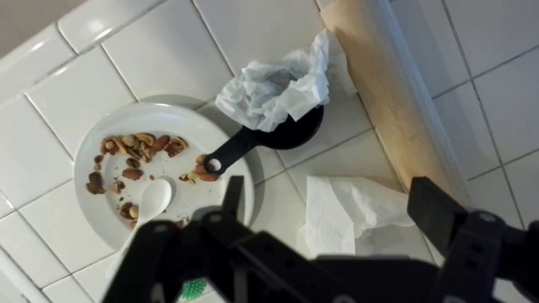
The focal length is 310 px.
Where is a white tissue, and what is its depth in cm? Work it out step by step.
Position in the image: (264, 95)
Edge pixels: (224, 113), (345, 59)
Apparent size = sqrt((345 - 224)^2 + (113 - 59)^2) = 133 px
Real size ≈ 12.6 cm
Distance from the camera = focal length * real size / apparent size = 310 * 12.6 / 133 = 29.4 cm
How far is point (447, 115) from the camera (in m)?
0.344
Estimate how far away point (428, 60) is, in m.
0.328
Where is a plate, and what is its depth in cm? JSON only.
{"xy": [156, 119], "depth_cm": 33.6}
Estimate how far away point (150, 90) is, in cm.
34.6
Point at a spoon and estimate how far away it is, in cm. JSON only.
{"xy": [152, 205], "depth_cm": 37.1}
